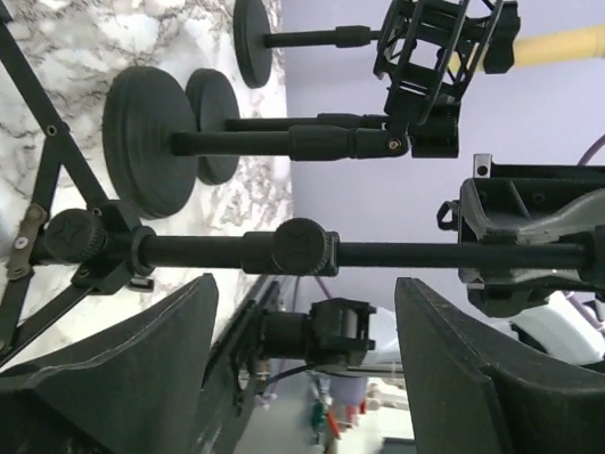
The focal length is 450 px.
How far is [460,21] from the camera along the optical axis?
0.23 m

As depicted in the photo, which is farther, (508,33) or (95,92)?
(508,33)

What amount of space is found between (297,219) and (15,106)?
156 mm

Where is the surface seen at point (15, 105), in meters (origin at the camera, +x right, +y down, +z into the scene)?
(-0.137, -0.058, 0.220)

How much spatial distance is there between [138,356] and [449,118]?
1.096 feet

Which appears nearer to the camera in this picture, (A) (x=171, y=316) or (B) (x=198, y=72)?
(A) (x=171, y=316)

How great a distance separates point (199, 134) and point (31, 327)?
0.18 meters

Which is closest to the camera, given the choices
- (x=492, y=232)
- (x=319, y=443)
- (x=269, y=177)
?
(x=492, y=232)

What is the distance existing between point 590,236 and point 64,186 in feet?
0.85

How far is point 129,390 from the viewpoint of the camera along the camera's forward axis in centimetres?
8.3

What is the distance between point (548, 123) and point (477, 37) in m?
0.57

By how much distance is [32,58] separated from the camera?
230 millimetres

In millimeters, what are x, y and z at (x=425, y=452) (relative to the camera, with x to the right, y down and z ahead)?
(30, 55, 107)

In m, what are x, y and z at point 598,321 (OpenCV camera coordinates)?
(0.340, 0.108, 0.487)

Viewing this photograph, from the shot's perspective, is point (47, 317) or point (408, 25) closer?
point (47, 317)

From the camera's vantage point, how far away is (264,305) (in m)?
0.61

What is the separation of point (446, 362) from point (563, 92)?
0.76 m

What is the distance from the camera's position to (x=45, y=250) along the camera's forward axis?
199 mm

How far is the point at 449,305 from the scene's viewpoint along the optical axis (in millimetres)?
112

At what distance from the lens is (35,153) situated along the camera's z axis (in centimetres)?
23.2

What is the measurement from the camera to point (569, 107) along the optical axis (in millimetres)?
702

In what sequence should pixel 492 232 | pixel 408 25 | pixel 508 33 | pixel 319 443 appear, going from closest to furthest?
pixel 492 232
pixel 408 25
pixel 508 33
pixel 319 443

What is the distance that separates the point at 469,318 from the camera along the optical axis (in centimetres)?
10.1
